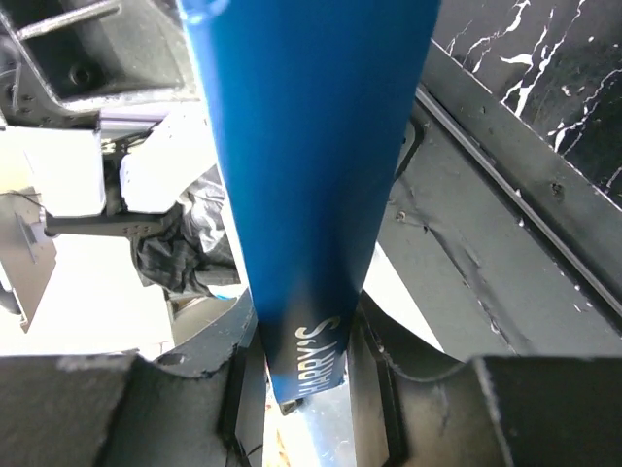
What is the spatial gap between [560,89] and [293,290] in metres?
0.213

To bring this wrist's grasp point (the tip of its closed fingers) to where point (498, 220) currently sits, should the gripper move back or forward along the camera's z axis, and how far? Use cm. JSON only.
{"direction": "forward", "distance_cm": 10.7}

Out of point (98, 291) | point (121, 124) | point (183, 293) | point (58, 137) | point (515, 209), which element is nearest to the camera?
point (515, 209)

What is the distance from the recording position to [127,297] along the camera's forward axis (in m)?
2.114

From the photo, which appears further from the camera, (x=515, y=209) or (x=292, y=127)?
(x=515, y=209)

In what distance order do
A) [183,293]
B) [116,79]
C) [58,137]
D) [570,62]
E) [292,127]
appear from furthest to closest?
[183,293] → [58,137] → [570,62] → [116,79] → [292,127]

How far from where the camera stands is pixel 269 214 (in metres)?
0.073

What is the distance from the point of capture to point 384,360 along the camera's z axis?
7.2 cm

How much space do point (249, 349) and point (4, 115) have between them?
0.829 feet

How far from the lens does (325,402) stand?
0.499m

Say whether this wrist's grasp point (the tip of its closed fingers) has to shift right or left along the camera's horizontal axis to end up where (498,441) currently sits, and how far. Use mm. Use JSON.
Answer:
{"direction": "right", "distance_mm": 16}

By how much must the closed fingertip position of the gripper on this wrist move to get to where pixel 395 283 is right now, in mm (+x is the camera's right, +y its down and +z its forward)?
(76, 23, 203)

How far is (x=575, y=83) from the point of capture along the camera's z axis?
0.680ft

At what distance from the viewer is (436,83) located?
301mm

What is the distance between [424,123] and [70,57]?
253 mm

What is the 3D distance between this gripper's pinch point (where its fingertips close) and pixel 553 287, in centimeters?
16.6

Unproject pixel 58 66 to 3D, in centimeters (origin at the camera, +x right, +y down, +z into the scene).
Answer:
(-7.9, -5.3, 11.6)

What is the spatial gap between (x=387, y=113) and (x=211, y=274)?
0.631 m

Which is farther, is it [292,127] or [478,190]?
[478,190]

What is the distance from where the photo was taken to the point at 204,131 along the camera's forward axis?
1.100 feet

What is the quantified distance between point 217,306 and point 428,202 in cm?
184.6

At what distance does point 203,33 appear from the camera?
47mm

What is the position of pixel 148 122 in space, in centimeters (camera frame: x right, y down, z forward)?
(-27.3, -18.9, 62.0)

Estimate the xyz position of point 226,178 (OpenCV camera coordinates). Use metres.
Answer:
(-0.015, -0.010, 0.067)

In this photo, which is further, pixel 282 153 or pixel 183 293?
pixel 183 293

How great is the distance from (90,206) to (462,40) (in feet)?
1.257

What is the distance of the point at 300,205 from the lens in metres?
0.073
